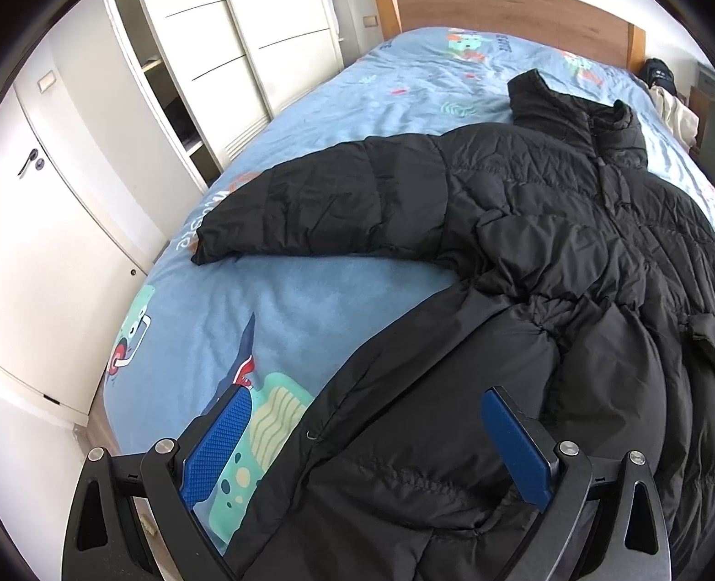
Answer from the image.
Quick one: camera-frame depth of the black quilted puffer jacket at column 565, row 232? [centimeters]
19.4

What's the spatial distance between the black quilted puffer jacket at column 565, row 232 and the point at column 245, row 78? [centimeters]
117.7

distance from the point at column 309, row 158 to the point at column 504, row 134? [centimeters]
27.5

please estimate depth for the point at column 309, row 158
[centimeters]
35.7

